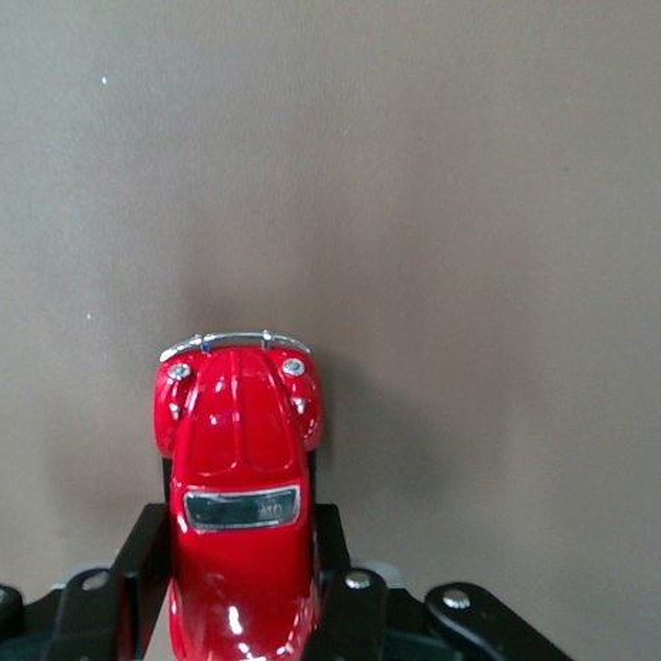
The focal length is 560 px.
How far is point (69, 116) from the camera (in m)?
0.152
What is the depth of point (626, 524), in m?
0.181
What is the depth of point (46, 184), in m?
0.154
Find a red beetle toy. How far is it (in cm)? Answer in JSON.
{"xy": [239, 407], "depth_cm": 13.8}
